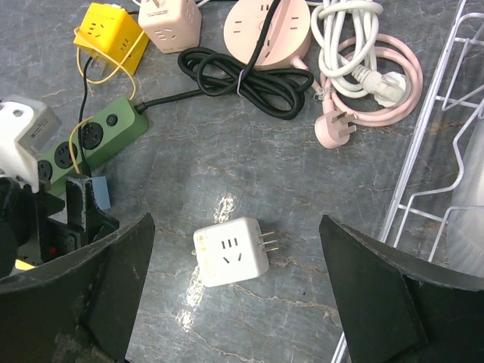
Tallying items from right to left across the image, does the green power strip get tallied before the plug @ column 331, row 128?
no

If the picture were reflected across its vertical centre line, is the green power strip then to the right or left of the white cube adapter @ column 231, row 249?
right

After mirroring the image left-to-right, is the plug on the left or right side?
left

